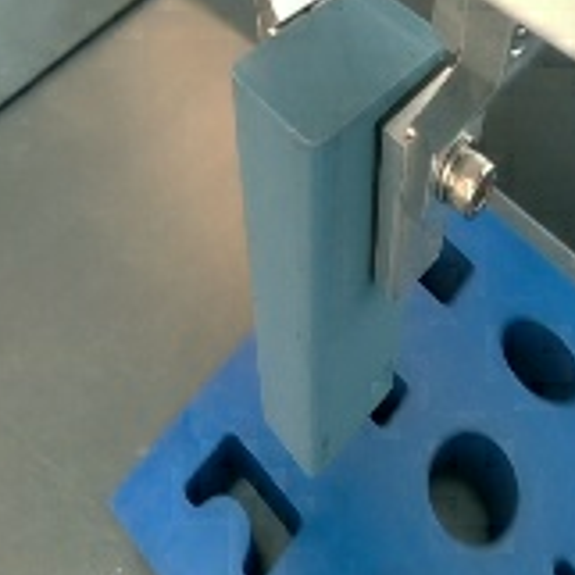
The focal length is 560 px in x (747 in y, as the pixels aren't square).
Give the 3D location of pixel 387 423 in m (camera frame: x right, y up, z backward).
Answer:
(0.053, -0.054, -0.289)

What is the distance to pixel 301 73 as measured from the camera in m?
0.12

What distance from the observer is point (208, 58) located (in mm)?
458

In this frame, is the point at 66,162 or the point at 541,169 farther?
the point at 66,162

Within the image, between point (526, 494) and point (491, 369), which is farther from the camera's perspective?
point (491, 369)

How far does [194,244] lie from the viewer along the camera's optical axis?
1.254 ft

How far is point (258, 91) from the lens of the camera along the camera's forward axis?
0.12 m

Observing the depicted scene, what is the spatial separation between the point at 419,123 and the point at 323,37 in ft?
0.09

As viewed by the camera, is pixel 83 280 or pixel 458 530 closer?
pixel 458 530

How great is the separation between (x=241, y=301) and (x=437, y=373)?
137 millimetres

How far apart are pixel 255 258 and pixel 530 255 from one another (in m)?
0.22

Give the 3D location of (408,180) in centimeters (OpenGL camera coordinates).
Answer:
(2.5, 1.7, -11.6)

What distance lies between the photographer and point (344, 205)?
0.12 m

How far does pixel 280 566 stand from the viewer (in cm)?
24.3

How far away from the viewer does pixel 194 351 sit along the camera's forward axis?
0.35m

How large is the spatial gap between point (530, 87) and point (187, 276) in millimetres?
241

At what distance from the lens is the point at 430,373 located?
0.915 ft

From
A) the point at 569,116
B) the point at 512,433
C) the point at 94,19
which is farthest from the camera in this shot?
the point at 94,19

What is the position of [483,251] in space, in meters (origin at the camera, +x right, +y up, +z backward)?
(0.111, 0.015, -0.308)

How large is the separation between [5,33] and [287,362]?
1.270ft

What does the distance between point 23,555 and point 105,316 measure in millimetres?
114

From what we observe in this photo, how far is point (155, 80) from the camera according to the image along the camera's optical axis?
1.476 feet

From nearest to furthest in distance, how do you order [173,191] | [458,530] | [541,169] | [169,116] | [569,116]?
1. [458,530]
2. [569,116]
3. [541,169]
4. [173,191]
5. [169,116]
